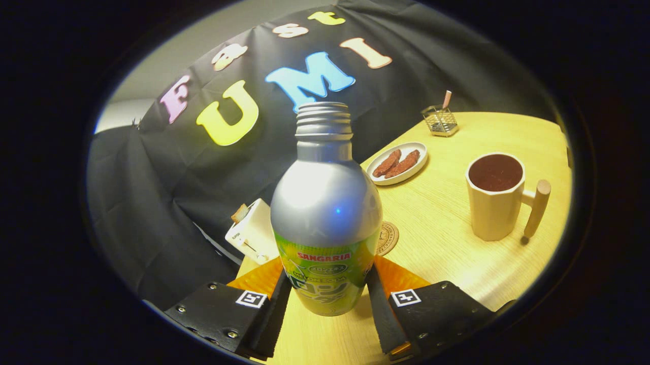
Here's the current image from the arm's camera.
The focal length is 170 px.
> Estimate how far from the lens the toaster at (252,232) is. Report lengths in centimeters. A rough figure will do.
That's 37 centimeters.
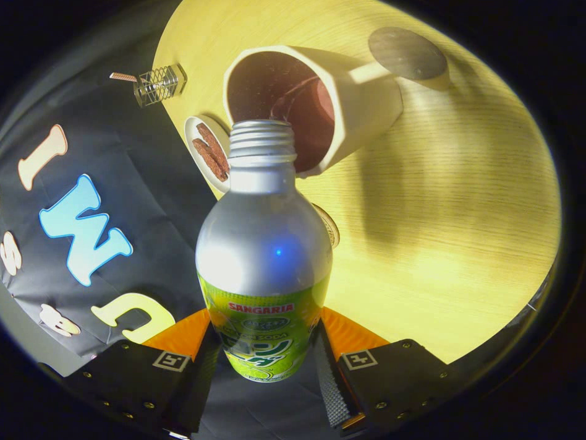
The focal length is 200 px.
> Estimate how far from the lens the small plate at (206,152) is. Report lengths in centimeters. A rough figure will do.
That's 42 centimeters.
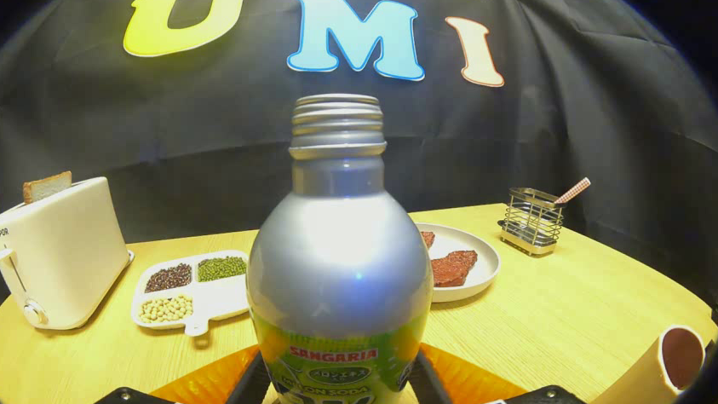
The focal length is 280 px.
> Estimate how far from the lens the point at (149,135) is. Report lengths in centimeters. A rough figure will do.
That's 41 centimeters.
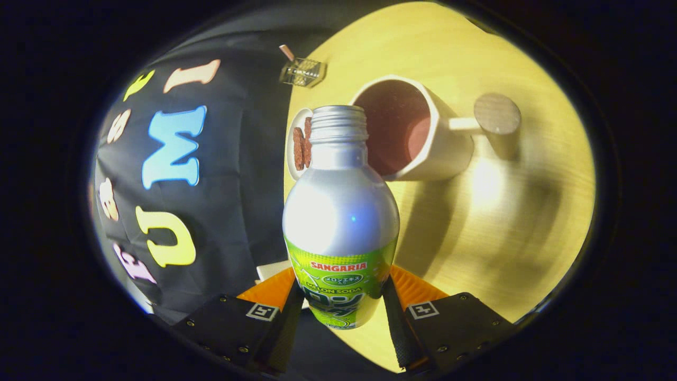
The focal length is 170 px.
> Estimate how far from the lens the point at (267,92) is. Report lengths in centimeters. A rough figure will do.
That's 54 centimeters.
